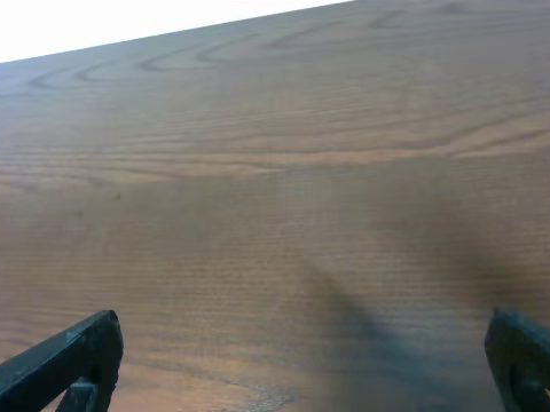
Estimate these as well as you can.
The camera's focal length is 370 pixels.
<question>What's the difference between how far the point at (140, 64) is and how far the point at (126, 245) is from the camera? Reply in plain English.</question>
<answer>The distance from the camera to the point at (140, 64) exceeds that to the point at (126, 245) by 23.4 cm.</answer>
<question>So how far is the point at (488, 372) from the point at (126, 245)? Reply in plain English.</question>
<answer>Taking depth into account, the point at (488, 372) and the point at (126, 245) are 27.1 cm apart.</answer>
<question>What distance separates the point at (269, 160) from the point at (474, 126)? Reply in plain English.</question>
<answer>The actual distance between the point at (269, 160) and the point at (474, 126) is close to 17.8 cm.</answer>
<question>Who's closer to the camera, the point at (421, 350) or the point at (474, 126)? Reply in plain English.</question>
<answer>For the point at (421, 350) versus the point at (474, 126), closer to the camera is the point at (421, 350).</answer>
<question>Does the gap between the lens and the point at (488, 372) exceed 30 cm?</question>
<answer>No</answer>
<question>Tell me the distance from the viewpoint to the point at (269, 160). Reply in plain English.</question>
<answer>Along the camera's viewing axis, the point at (269, 160) is 33.6 cm out.</answer>
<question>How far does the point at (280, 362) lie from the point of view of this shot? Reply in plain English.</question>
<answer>The point at (280, 362) lies at roughly 21.8 cm from the camera.</answer>
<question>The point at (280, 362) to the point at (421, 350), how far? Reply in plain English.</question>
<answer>Between the point at (280, 362) and the point at (421, 350), the distance is 8.0 cm.</answer>
